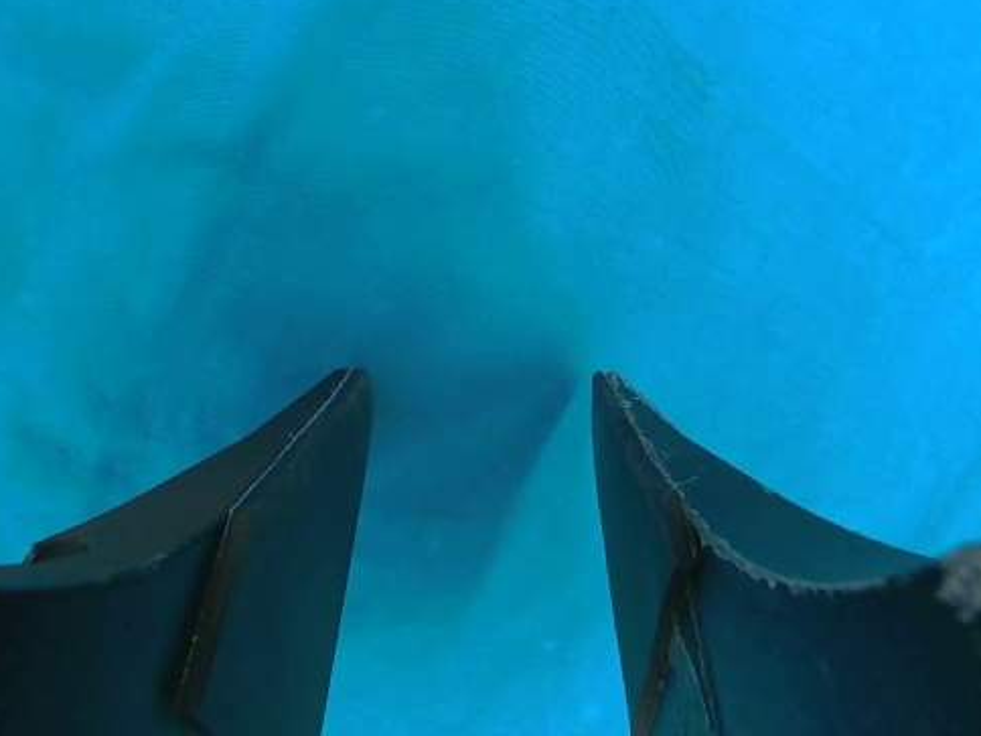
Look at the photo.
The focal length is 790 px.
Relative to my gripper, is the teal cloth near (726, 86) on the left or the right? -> Right
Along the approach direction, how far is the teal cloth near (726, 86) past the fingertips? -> 1.9 inches
